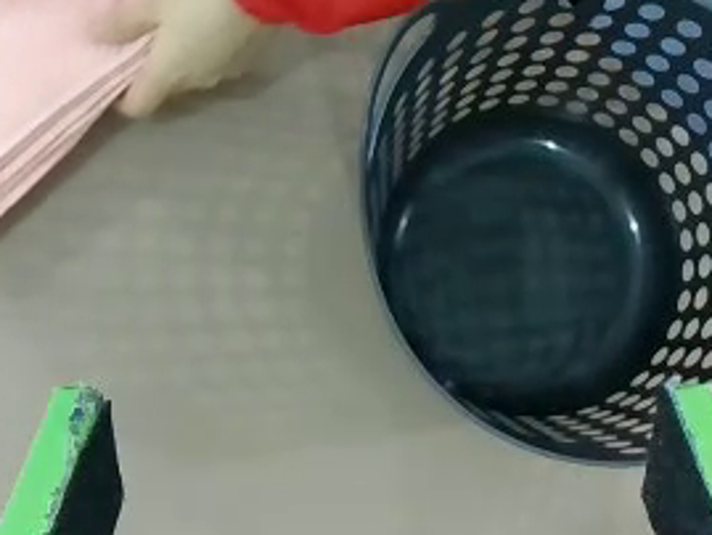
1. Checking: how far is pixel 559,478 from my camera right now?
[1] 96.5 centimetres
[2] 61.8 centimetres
[2] 61.8 centimetres
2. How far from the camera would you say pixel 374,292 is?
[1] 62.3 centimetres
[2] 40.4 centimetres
[1] 62.3 centimetres
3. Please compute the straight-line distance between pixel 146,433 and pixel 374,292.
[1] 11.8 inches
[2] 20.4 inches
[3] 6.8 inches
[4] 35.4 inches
[3] 6.8 inches
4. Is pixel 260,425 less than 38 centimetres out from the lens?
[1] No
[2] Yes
[1] No
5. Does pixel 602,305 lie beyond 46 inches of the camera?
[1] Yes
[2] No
[2] No
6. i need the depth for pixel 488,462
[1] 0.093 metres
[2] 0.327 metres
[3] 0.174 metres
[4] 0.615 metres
[4] 0.615 metres
